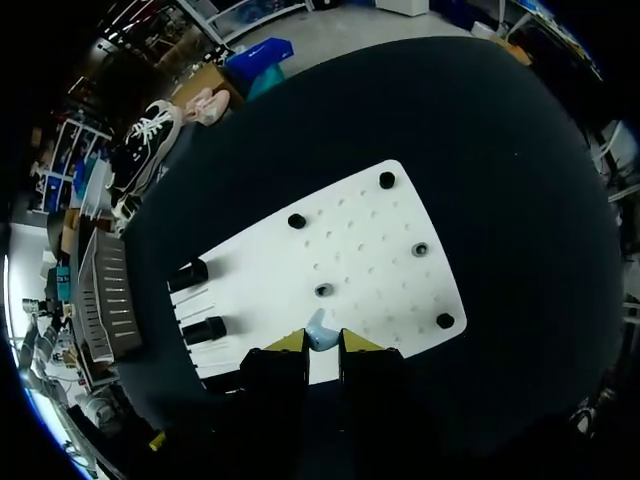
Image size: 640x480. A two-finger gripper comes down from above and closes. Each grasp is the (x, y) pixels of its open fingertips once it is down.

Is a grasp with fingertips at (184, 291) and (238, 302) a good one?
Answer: No

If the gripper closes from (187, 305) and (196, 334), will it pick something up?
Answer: No

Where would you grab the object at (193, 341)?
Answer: [[203, 310], [217, 348]]

